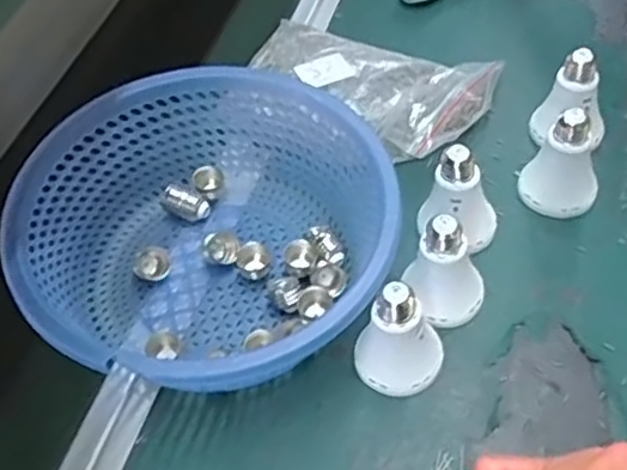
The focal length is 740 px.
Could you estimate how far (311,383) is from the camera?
55.3 cm

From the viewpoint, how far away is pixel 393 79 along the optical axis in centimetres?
71.8

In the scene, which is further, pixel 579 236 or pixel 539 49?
pixel 539 49

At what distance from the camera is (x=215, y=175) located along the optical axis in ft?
2.16

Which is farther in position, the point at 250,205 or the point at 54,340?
the point at 250,205

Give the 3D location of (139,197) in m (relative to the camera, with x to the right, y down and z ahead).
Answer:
(-0.149, -0.032, 0.640)

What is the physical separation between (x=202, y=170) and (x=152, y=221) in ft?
0.20

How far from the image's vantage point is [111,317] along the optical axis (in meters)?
0.57

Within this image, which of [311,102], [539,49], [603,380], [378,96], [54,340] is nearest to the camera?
[54,340]

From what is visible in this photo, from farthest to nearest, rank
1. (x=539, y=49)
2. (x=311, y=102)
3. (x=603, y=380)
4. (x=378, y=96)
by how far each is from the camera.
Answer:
(x=539, y=49)
(x=378, y=96)
(x=311, y=102)
(x=603, y=380)

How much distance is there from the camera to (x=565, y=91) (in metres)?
0.63

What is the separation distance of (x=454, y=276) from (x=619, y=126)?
0.815ft

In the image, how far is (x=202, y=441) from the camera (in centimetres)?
53.3

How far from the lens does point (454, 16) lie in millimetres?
828

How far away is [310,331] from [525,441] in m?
0.17

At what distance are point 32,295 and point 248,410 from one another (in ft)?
0.56

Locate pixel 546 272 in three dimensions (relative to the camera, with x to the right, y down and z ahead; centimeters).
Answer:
(18.7, 3.0, 58.6)

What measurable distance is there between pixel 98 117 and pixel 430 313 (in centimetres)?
30.6

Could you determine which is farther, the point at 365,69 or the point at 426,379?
the point at 365,69

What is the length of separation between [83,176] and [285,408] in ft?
0.80

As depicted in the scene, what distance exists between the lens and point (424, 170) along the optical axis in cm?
66.4

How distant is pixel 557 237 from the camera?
1.995 feet

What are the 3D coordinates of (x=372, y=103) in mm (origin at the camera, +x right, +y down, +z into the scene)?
(56, -123, 691)
